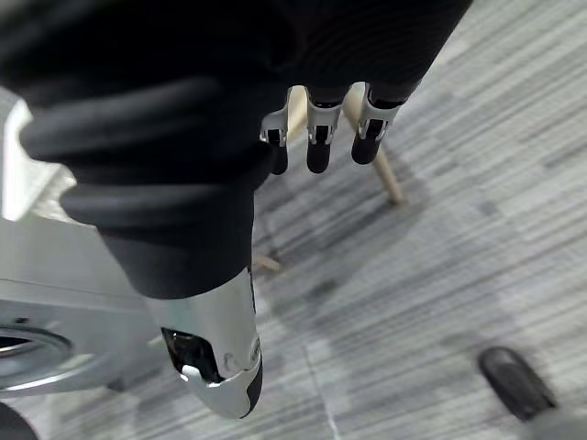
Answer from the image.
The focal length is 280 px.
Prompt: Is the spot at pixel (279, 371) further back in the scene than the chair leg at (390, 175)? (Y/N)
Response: Y

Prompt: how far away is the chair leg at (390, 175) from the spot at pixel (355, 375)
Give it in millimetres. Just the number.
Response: 426

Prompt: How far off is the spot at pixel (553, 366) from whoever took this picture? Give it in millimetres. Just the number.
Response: 452

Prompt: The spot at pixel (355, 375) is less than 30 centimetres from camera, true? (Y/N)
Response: N

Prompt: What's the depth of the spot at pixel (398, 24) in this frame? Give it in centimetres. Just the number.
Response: 5.3

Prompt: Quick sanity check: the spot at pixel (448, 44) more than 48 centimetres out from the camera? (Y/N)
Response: Y

